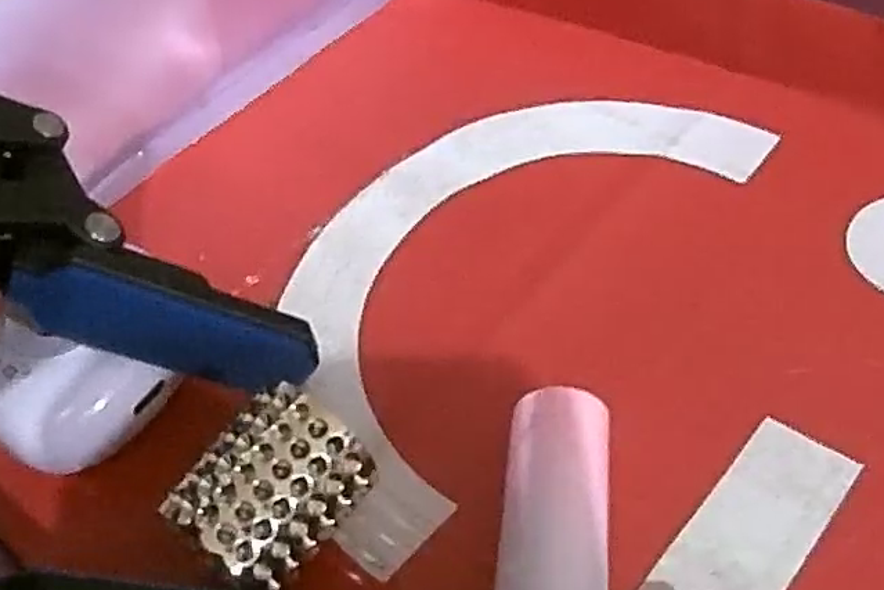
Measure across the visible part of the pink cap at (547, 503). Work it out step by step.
True size ≈ 1.6 cm
Endpoints: (503, 503), (607, 504)
Size in the image = sqrt((607 - 503)^2 + (504 - 503)^2) = 104 px
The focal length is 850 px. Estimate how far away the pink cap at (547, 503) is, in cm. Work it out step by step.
Depth = focal length * true size / size in the image = 850 * 1.6 / 104 = 13.1 cm
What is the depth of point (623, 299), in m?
0.172
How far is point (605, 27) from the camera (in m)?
0.222
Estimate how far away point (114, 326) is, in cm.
13.4
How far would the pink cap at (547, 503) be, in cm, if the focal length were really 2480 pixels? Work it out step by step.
Depth = focal length * true size / size in the image = 2480 * 1.6 / 104 = 38.2 cm
